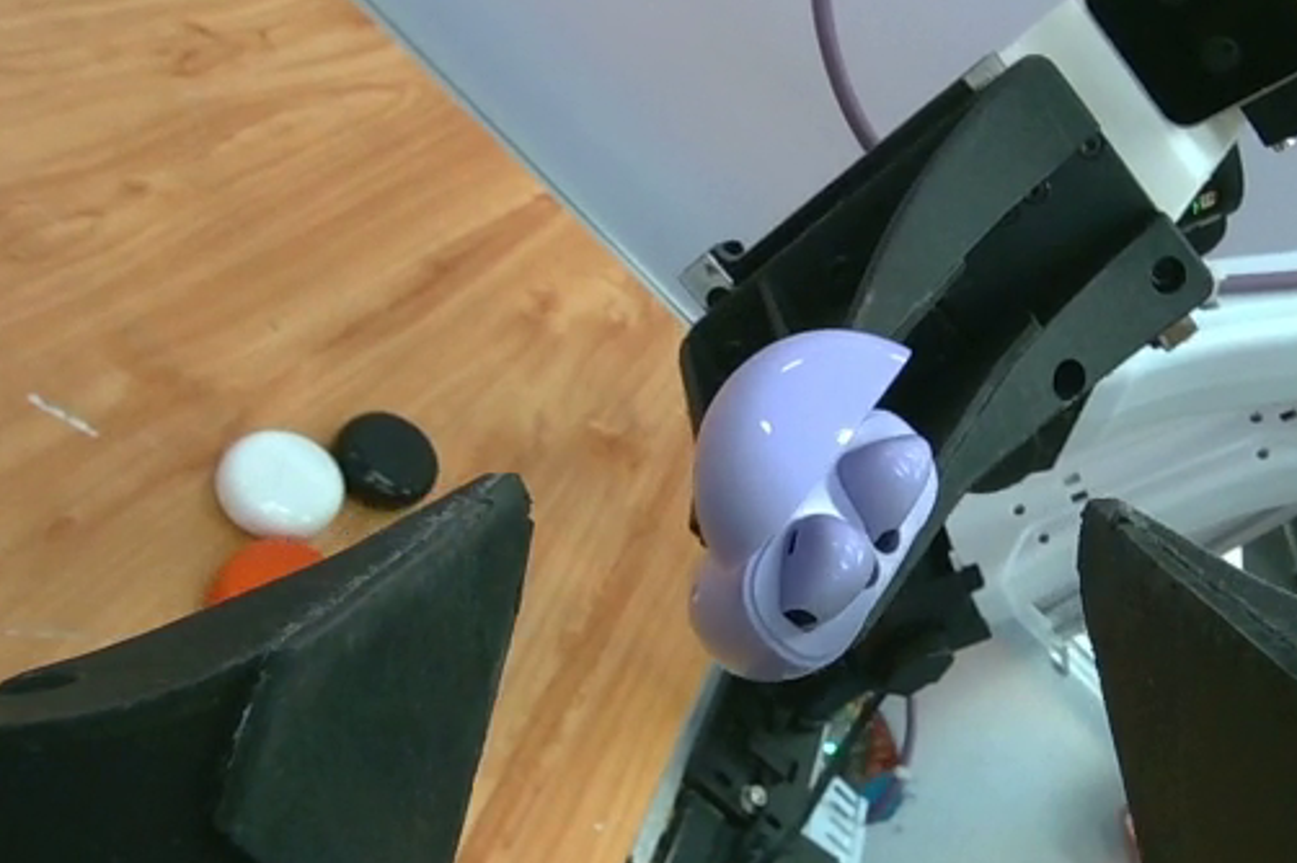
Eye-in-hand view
- width across the lilac earbud at (825, 564): 15 millimeters
